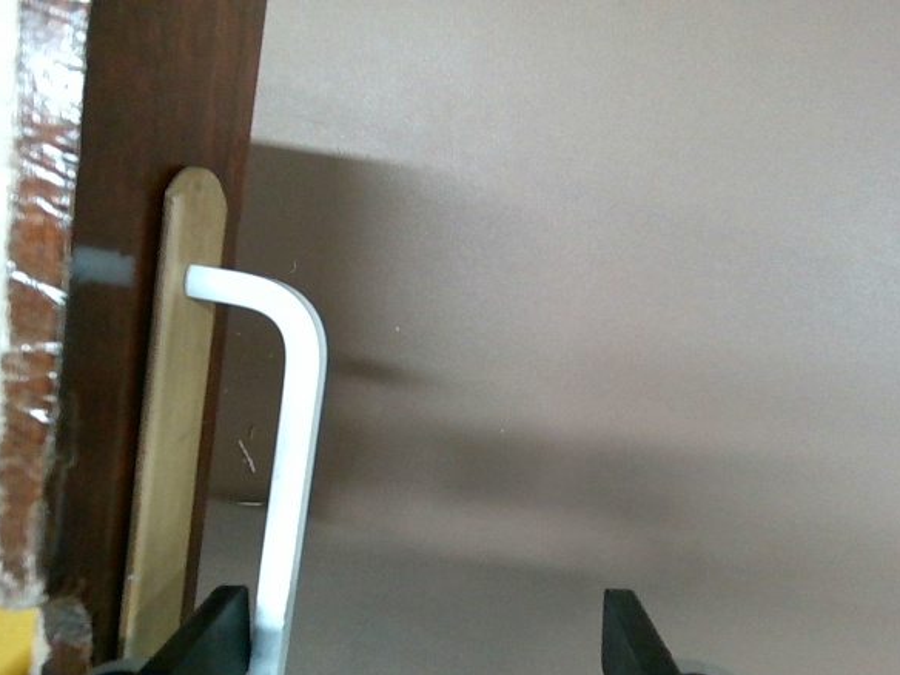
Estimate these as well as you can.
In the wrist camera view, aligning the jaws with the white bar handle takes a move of 34 mm to the left and 82 mm up.
